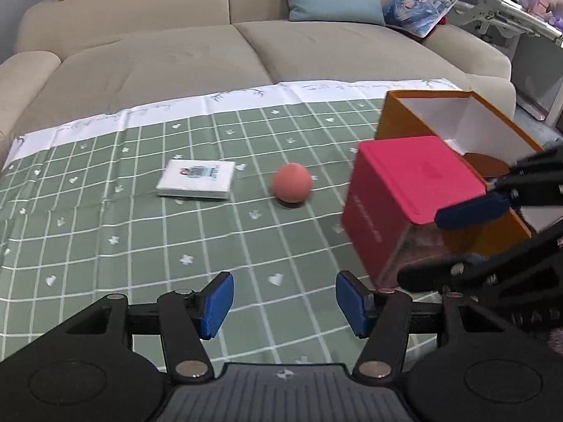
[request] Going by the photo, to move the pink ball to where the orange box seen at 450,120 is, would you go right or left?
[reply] right
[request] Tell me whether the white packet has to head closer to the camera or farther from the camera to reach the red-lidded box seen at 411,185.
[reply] closer
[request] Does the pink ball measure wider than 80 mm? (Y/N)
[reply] N
